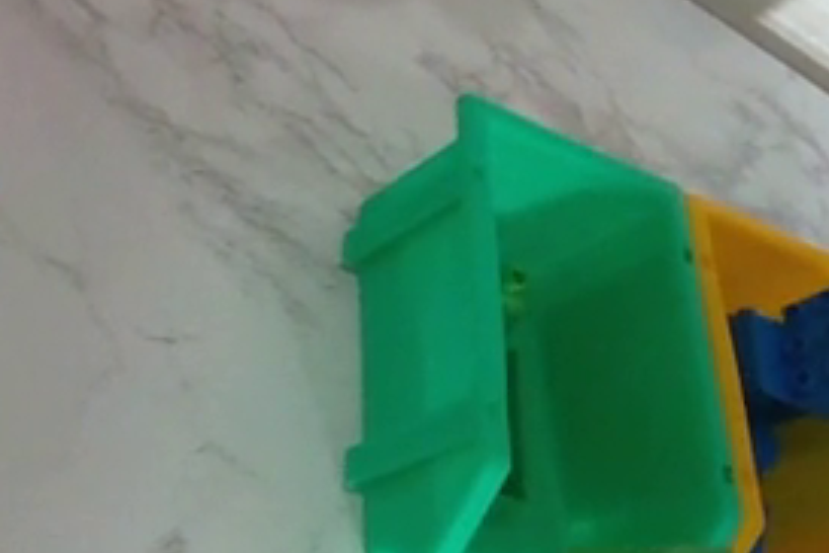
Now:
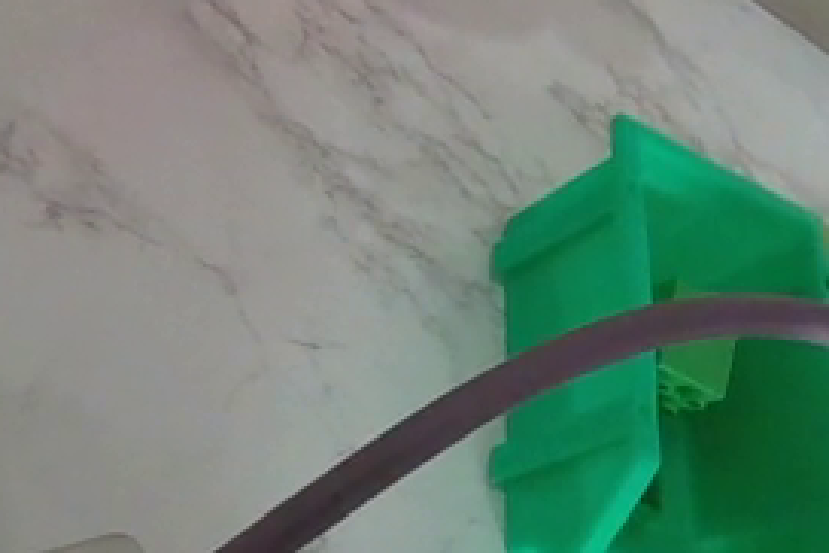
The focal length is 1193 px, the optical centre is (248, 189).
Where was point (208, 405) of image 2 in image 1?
[55, 410]
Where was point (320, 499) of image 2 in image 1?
moved
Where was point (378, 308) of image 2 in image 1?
[239, 296]
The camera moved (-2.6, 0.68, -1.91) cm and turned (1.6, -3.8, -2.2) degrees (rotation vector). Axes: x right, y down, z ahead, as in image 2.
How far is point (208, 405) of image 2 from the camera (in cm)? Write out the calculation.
Match in image 1: (55, 410)
Lens distortion: small
Without the rotation = (55, 410) rotated by (-1.6, 3.8, 2.2) degrees = (126, 437)
Parallax in x = 126 - 208 = -82 px
Pixels from centre = 126 - 248 = -122 px
Depth = (focal length × move right - pixels from centre × move ahead) / parallax = (1193 × (-2.6) - (-122) × (-1.91)) / (-82) = (-3101.8 - 233.02) / (-82) = -3334.82 / (-82) = 40.7 cm
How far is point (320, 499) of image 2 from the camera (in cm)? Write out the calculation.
Match in image 1: it moved, so can't triangulate
Estimated depth ≈ 17.8 cm
